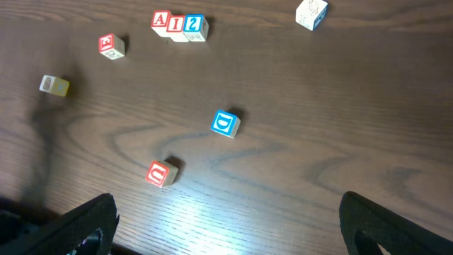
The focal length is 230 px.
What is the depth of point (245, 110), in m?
0.34
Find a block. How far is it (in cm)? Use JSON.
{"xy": [225, 123], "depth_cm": 31.6}
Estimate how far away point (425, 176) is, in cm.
27.1
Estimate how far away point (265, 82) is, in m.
0.34
